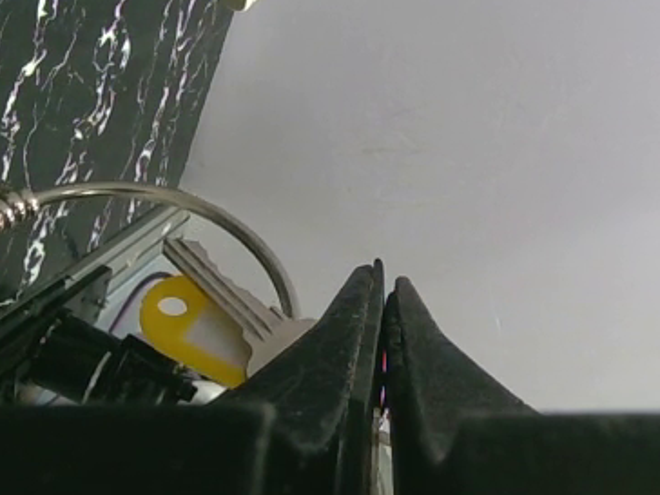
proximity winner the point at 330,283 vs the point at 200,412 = point at 200,412
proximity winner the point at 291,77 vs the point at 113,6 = point at 113,6
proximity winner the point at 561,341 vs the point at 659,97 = point at 659,97
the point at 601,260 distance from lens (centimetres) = 76.6
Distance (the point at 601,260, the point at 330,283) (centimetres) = 31.3
